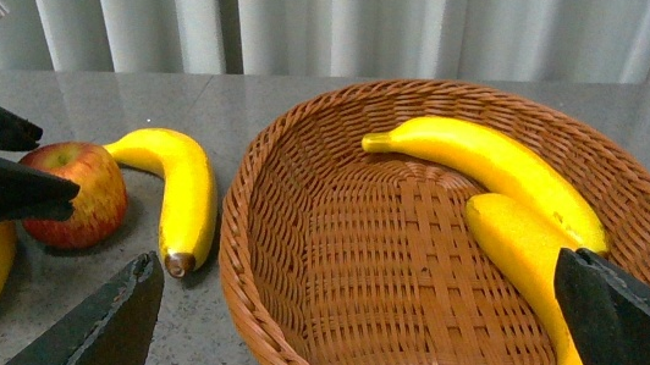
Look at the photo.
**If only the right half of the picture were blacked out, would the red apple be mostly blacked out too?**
no

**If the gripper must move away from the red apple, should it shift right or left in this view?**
right

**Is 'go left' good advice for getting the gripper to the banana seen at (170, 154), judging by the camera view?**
yes

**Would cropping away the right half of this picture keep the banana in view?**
yes

